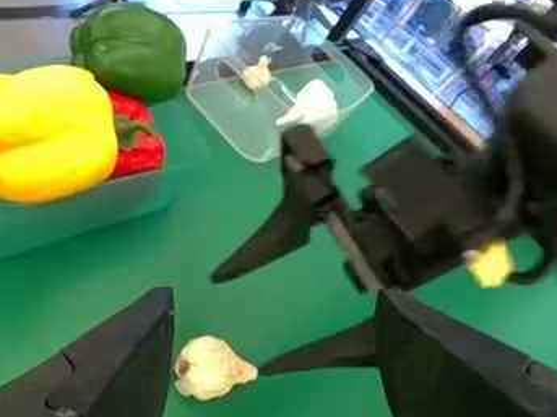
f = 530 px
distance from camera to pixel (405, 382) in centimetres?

approximately 8.7 cm

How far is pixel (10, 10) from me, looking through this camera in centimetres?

approximately 189.2 cm

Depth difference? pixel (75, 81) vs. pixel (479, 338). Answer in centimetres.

approximately 19.0 cm

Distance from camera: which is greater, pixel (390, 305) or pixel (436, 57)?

pixel (436, 57)

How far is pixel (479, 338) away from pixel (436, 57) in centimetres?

approximately 348.4 cm

